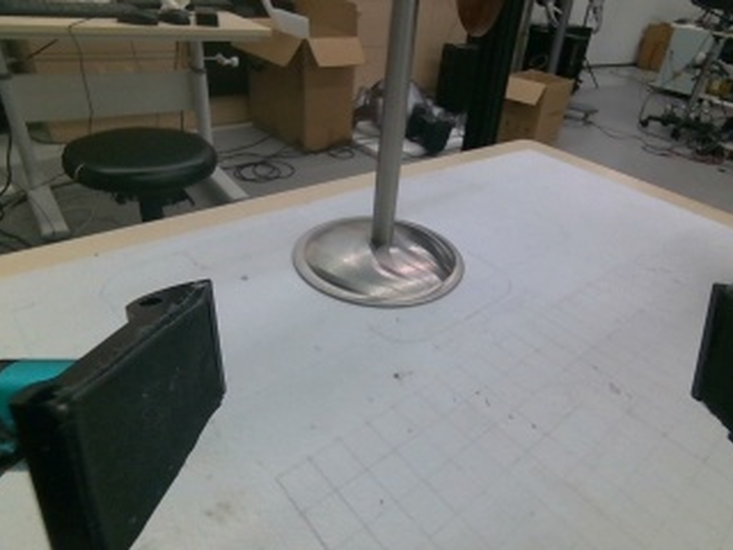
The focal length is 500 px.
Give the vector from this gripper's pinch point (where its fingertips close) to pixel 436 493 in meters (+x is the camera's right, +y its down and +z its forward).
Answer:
(0.017, 0.106, 0.142)

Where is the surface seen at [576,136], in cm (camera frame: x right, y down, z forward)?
(136.6, -90.3, 312.7)

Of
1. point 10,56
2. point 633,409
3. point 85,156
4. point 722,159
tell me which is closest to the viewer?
point 633,409

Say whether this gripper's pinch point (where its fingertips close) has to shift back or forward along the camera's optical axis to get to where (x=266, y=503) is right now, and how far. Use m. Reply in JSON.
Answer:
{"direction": "forward", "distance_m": 0.135}

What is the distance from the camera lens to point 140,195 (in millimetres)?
1113

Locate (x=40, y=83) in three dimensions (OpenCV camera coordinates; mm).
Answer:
(-1055, -622, 1699)

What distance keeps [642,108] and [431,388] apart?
422.9 centimetres

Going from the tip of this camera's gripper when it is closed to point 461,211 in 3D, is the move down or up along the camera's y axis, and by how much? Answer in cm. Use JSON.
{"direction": "up", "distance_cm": 7.7}

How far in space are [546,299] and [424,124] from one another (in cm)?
224.2

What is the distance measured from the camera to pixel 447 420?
295 mm

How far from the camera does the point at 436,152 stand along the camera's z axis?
2559 millimetres

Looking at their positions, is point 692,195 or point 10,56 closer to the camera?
point 10,56

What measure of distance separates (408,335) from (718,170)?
3.272 meters

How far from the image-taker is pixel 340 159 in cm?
243.8

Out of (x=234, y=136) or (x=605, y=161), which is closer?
(x=234, y=136)

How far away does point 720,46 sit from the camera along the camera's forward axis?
3204 millimetres

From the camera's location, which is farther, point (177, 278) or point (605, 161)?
point (605, 161)

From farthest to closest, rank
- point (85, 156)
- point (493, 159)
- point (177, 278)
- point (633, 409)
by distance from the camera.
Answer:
1. point (85, 156)
2. point (493, 159)
3. point (177, 278)
4. point (633, 409)

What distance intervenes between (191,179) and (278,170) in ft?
3.683

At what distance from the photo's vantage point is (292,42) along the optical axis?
2.184 meters

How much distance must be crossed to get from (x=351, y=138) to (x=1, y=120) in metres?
1.527

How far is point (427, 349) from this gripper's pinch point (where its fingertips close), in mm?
240

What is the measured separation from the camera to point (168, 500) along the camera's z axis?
0.247 m

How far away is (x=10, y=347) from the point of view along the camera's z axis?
0.330 metres

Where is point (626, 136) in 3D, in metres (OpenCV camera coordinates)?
(1.780, -0.950, 3.254)

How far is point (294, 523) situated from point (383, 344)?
13.9cm

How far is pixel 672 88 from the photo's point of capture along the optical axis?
12.122ft
